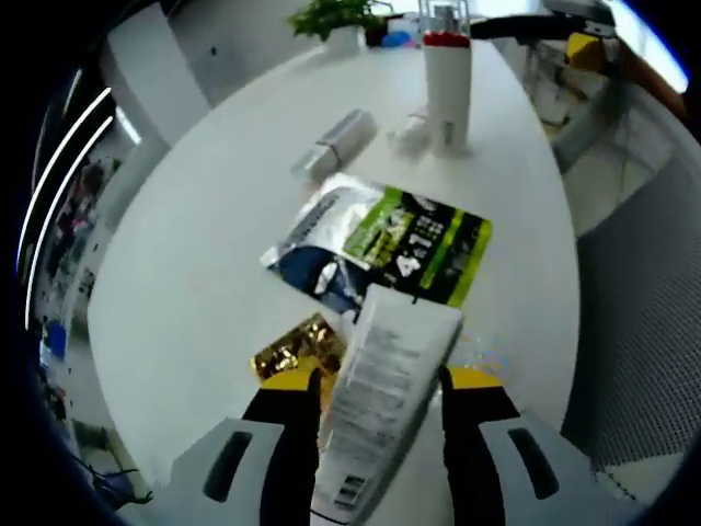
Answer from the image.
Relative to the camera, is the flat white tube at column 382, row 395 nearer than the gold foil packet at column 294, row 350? Yes
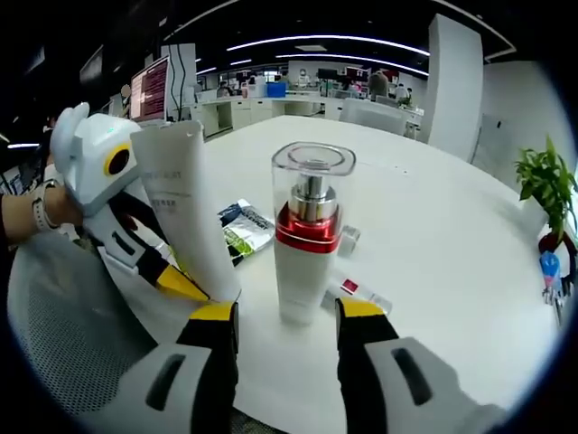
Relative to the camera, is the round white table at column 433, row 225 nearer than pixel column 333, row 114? Yes
